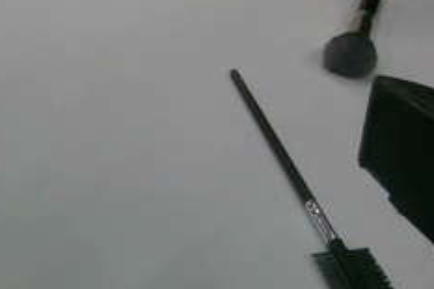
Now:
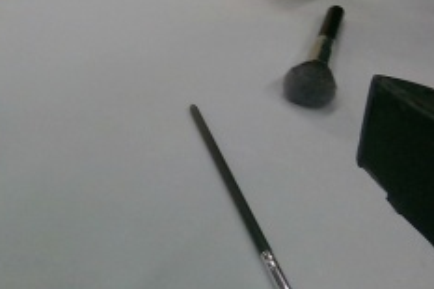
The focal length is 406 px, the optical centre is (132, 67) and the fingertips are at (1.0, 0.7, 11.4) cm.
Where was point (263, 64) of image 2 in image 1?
[302, 36]
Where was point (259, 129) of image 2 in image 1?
[299, 94]
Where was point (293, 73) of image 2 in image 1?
[334, 43]
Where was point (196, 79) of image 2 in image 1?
[235, 47]
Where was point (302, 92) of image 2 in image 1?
[343, 61]
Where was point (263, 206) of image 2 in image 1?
[306, 161]
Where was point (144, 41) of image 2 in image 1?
[181, 12]
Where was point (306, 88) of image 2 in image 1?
[347, 57]
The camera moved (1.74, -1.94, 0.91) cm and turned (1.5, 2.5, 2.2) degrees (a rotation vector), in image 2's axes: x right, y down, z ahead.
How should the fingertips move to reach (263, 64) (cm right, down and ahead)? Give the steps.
Same point in image 1: (302, 36)
Lens distortion: small
With the camera's turn undone = (302, 36) rotated by (-1.5, -2.5, -2.2) degrees = (280, 41)
Disparity in y = 41 - 64 = -23 px
Pixels from centre = 41 - 67 = -26 px
Depth = (focal length * move down - pixels from centre * move ahead) / disparity = (406 * (-1.94) - (-26) * 0.91) / (-23) = (-787.64 - (-23.66)) / (-23) = -763.98 / (-23) = 33.2 cm
Right of the camera = (x - centre x) * depth / focal length = (263 - 132) * 33.2 / 406 = 10.7 cm
Down from the camera = (y - centre y) * depth / focal length = (64 - 67) * 33.2 / 406 = -0.2 cm
From the fingertips = (right, down, depth) - fingertips = (10.7, -0.2, 33.2) - (1.0, 0.7, 11.4) = (9.7, -0.9, 21.8) cm
If I closed now, would that point be between the fingertips? no
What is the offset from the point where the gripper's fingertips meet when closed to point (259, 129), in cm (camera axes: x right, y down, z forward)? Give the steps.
Same point in image 1: (299, 94)
Lens distortion: small
With the camera's turn undone = (299, 94) rotated by (-1.5, -2.5, -2.2) degrees = (280, 98)
Disparity in y = 98 - 129 = -31 px
Pixels from centre = 98 - 67 = 31 px
Depth = (focal length * move down - pixels from centre * move ahead) / disparity = (406 * (-1.94) - 31 * 0.91) / (-31) = (-787.64 - 28.21) / (-31) = -815.85 / (-31) = 26.3 cm
Right of the camera = (x - centre x) * depth / focal length = (259 - 132) * 26.3 / 406 = 8.2 cm
Down from the camera = (y - centre y) * depth / focal length = (129 - 67) * 26.3 / 406 = 4.0 cm
From the fingertips = (right, down, depth) - fingertips = (8.2, 4.0, 26.3) - (1.0, 0.7, 11.4) = (7.2, 3.3, 14.9) cm
If I closed now, would that point be between the fingertips? no
